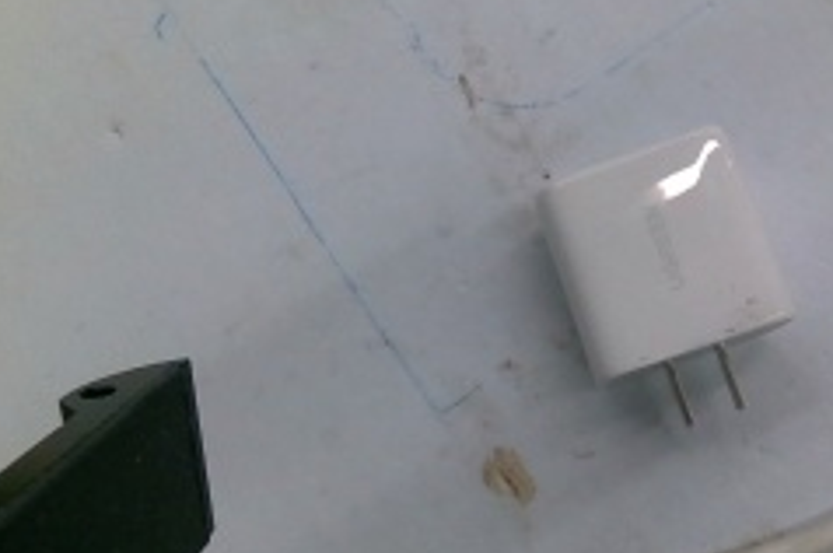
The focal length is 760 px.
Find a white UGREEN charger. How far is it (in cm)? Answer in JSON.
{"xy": [670, 278], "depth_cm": 17.2}
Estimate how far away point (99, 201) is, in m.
0.22
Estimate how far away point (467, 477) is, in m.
0.20
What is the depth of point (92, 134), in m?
0.22
